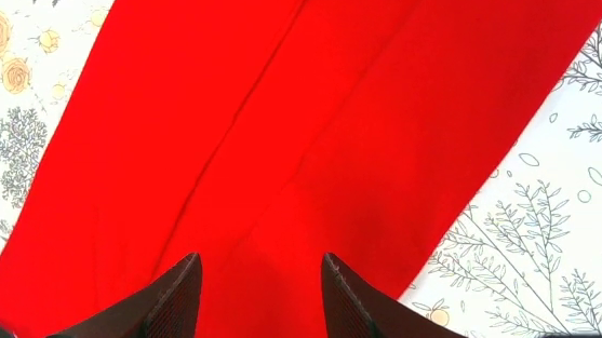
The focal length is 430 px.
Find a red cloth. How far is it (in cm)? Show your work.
Location: (283, 104)
Opposite edges: (116, 2), (439, 237)
Size in pixels = √((439 - 116)² + (237 - 2)²) = 399 px
True size ≈ 25.2 cm
Distance from the camera = focal length · true size / size in pixels = 430 · 25.2 / 399 = 27.2 cm
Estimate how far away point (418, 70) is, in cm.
23.2
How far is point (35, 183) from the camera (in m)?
0.31
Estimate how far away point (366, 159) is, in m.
0.24
